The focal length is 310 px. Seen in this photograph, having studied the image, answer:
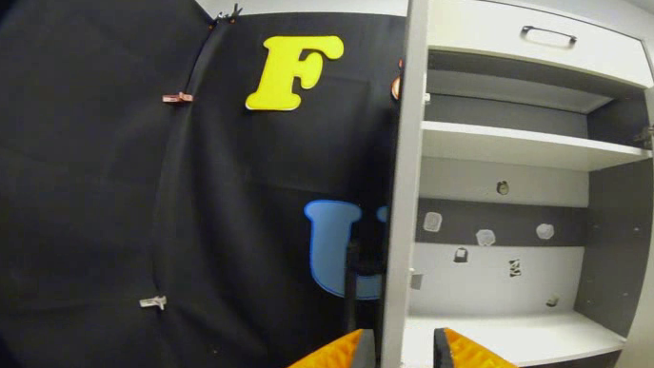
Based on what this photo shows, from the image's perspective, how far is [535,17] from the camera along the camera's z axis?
1.097 ft

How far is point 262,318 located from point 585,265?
2.843 ft

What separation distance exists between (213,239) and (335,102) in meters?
0.538

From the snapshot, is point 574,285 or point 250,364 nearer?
point 574,285

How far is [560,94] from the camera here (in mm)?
480

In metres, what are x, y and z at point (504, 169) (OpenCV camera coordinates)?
(0.410, -0.040, 0.624)

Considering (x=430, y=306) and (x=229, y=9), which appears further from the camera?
(x=229, y=9)

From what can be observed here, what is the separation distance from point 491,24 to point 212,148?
0.767 metres

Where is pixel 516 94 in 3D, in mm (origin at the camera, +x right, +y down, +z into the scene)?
(406, -233, 551)

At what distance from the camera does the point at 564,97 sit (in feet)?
1.589

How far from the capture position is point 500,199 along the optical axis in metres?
0.621

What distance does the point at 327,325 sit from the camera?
0.713 m

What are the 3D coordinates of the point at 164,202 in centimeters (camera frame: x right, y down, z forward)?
(-51.7, 5.9, 86.0)

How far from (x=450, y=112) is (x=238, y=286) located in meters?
0.754

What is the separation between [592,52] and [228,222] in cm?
93.3

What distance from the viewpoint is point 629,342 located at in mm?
262

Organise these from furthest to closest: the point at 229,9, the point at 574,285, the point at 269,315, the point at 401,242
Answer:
the point at 229,9 → the point at 269,315 → the point at 574,285 → the point at 401,242

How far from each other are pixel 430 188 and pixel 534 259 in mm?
328

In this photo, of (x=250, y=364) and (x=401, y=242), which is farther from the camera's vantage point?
(x=250, y=364)

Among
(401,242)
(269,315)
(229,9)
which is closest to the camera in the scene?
(401,242)

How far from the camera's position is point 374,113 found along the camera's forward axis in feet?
2.443

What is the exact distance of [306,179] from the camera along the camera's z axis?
2.512 ft

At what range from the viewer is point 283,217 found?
0.769m
